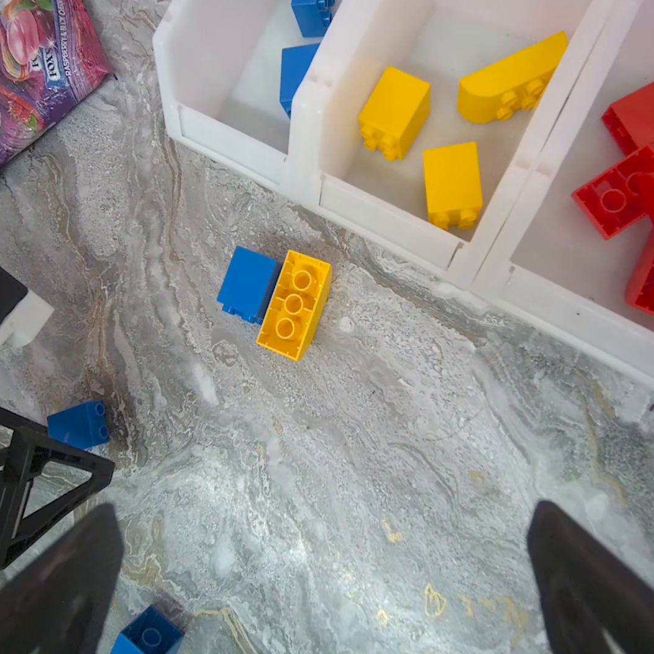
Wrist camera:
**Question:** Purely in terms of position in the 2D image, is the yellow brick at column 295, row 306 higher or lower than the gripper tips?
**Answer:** higher

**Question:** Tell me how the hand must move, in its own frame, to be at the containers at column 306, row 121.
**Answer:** 0.9 cm to the left, 6.3 cm up, 19.2 cm forward

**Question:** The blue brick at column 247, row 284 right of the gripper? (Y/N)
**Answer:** N

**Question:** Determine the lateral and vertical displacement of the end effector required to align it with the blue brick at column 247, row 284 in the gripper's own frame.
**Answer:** 4.9 cm to the left, 3.2 cm down

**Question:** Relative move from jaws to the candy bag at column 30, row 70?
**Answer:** 25.1 cm to the left, 8.8 cm up, 33.5 cm forward

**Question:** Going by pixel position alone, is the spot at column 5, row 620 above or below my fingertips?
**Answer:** below

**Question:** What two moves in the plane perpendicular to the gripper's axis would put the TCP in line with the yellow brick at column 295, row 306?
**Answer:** 1.8 cm to the left, 4.7 cm down

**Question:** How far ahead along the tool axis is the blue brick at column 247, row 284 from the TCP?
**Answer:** about 18.9 cm

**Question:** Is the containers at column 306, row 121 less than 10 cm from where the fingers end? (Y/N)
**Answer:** N

